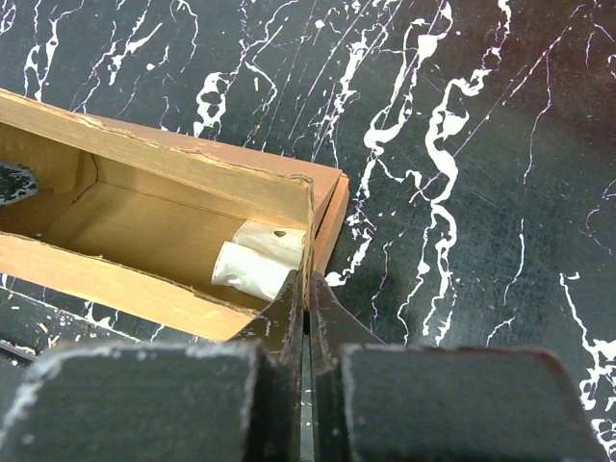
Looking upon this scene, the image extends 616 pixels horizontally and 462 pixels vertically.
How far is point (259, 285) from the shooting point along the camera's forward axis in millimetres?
204

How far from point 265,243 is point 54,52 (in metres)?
0.26

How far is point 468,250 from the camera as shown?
23.2 cm

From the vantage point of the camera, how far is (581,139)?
0.23m

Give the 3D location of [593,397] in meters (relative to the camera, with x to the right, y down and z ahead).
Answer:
(0.157, 0.090, 0.207)

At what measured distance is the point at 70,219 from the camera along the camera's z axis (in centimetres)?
23.7

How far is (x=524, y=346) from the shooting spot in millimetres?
218

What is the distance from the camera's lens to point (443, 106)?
0.825ft

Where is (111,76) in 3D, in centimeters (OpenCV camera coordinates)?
(-16.1, -12.7, 29.9)

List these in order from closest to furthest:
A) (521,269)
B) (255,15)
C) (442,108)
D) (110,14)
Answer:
(521,269)
(442,108)
(255,15)
(110,14)

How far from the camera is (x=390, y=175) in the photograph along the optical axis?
24.9 centimetres

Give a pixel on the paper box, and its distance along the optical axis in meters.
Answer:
[164, 231], 0.246 meters

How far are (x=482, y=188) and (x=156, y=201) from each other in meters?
0.21

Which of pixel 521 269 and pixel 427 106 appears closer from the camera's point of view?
pixel 521 269

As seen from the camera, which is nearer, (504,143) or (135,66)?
(504,143)

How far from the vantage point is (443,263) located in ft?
0.77

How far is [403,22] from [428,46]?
0.03 meters

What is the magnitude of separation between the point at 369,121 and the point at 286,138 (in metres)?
0.06
